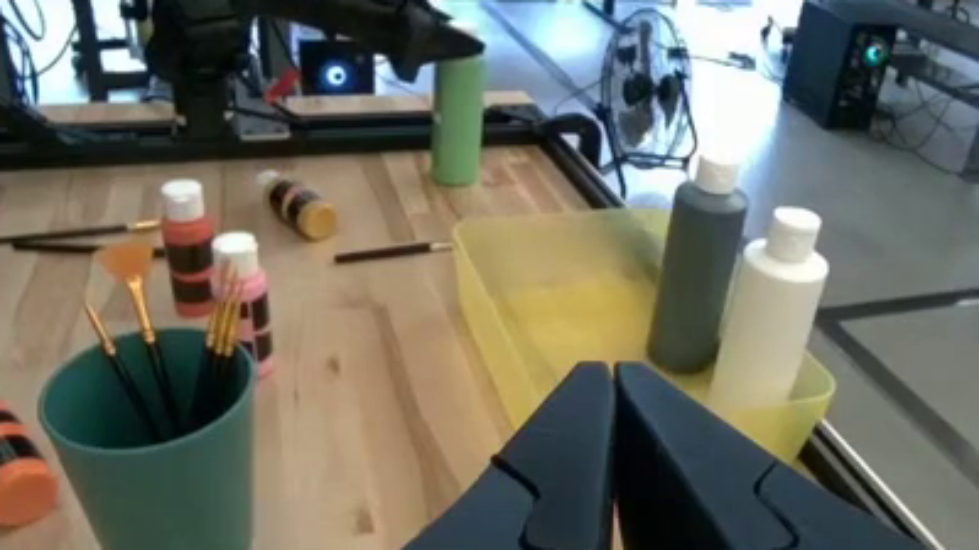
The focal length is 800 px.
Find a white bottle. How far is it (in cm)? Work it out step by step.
Pixel: (783, 273)
Edges: (730, 300), (811, 324)
Size in the image = √((811 - 730)² + (324 - 300)²) = 84 px
Actual size ≈ 4.7 cm
Distance from the camera = focal length × actual size / size in the image = 800 × 4.7 / 84 = 44.8 cm
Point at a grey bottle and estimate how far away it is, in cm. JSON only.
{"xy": [707, 202], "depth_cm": 51.8}
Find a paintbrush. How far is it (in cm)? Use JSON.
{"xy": [106, 344], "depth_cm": 36.3}
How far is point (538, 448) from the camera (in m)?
0.079
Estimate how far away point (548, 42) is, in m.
4.167
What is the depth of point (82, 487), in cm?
32.4
